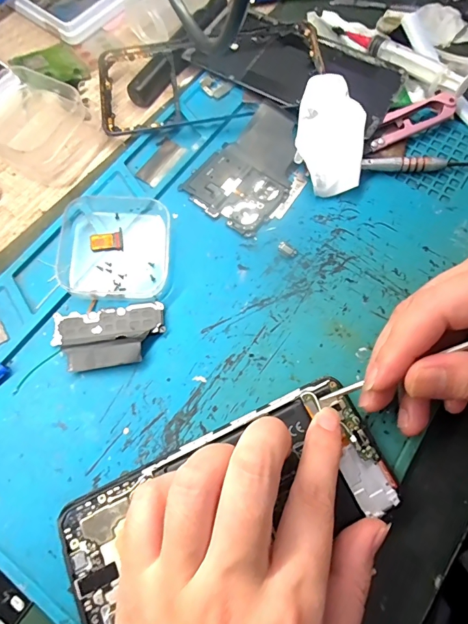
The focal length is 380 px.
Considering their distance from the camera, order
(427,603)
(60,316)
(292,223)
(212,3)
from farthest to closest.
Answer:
(212,3)
(292,223)
(60,316)
(427,603)

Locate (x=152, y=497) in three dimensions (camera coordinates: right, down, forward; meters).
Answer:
(-0.033, 0.076, 0.155)

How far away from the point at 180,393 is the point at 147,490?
0.06m

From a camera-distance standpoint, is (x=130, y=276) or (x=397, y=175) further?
(x=397, y=175)

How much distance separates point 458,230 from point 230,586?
23.2cm

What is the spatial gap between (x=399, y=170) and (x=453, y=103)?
63 mm

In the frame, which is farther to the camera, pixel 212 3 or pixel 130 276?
pixel 212 3

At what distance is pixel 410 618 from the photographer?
0.17 metres

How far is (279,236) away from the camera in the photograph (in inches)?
9.55

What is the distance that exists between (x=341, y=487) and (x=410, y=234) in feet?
0.52

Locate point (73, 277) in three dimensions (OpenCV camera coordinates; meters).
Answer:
(-0.095, -0.020, 0.226)

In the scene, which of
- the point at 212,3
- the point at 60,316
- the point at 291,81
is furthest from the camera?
the point at 212,3

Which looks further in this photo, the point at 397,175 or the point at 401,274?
the point at 397,175

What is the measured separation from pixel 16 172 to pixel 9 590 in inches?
9.72

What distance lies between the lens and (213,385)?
0.21 m

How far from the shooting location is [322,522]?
15.0 cm

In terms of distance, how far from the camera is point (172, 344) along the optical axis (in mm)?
218

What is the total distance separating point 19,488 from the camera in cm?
19.1

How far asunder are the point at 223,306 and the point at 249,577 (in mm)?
135

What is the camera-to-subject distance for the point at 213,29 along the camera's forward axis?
0.29 metres

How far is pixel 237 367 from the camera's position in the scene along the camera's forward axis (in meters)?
0.21

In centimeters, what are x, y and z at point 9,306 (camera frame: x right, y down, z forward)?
(-13.1, -0.3, 22.3)

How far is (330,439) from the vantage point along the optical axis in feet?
0.59
